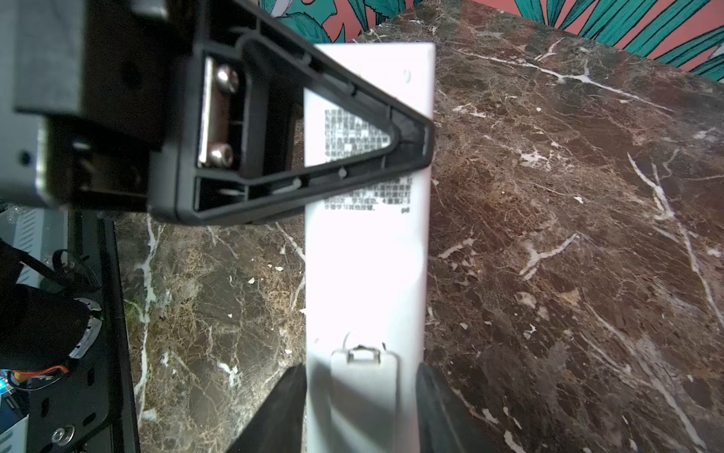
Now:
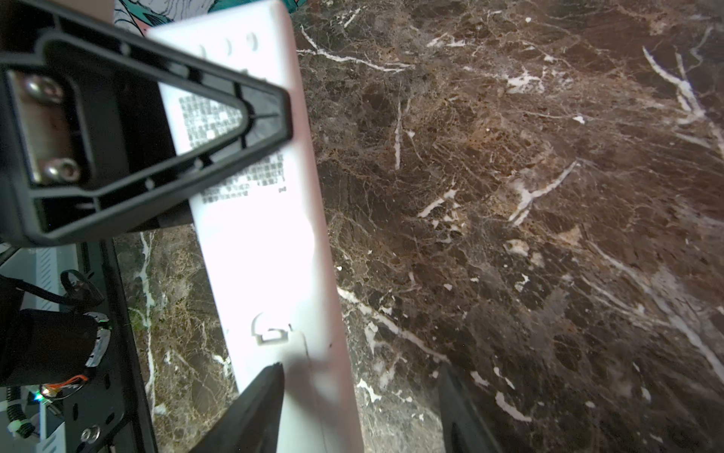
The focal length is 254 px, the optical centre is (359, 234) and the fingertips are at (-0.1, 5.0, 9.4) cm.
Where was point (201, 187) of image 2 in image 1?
[332, 194]
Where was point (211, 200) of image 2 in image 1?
[333, 207]
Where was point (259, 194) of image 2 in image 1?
[382, 211]
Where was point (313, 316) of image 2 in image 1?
[407, 340]
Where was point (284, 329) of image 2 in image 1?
[376, 349]
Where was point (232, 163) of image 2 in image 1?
[372, 178]
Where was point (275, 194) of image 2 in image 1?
[397, 214]
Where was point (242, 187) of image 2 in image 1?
[367, 201]
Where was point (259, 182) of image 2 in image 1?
[385, 200]
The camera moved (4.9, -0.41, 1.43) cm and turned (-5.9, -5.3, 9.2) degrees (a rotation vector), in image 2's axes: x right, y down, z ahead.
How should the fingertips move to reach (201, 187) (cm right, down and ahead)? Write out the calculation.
In image 1: (332, 194)
Lens distortion: small
With the camera's turn undone = (332, 194) rotated by (5.9, 5.3, -9.2) degrees = (347, 170)
Disparity in x = 347 − 201 = 146 px
Pixels from centre = 347 − 359 = -12 px
Depth = (focal length × move right − pixels from centre × move ahead) / disparity = (254 × 4.9 − (-12) × 1.43) / 146 = (1244.6 − (-17.16)) / 146 = 1261.76 / 146 = 8.6 cm
Right of the camera = (x − centre x) × depth / focal length = (201 − 359) × 8.6 / 254 = -5.3 cm
Down from the camera = (y − centre y) × depth / focal length = (187 − 234) × 8.6 / 254 = -1.6 cm
Offset = (right, down, depth) − fingertips = (-5.3, -1.6, 8.6) − (-0.1, 5.0, 9.4) = (-5.2, -6.6, -0.8) cm
Is that point where the fingertips would close? no
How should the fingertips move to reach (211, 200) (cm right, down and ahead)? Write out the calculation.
In image 1: (333, 207)
Lens distortion: small
With the camera's turn undone = (333, 207) rotated by (5.9, 5.3, -9.2) degrees = (350, 183)
Disparity in x = 350 − 211 = 139 px
Pixels from centre = 350 − 359 = -9 px
Depth = (focal length × move right − pixels from centre × move ahead) / disparity = (254 × 4.9 − (-9) × 1.43) / 139 = (1244.6 − (-12.87)) / 139 = 1257.47 / 139 = 9.0 cm
Right of the camera = (x − centre x) × depth / focal length = (211 − 359) × 9.0 / 254 = -5.2 cm
Down from the camera = (y − centre y) × depth / focal length = (200 − 234) × 9.0 / 254 = -1.2 cm
Offset = (right, down, depth) − fingertips = (-5.2, -1.2, 9.0) − (-0.1, 5.0, 9.4) = (-5.1, -6.2, -0.4) cm
Is that point where the fingertips would close? no
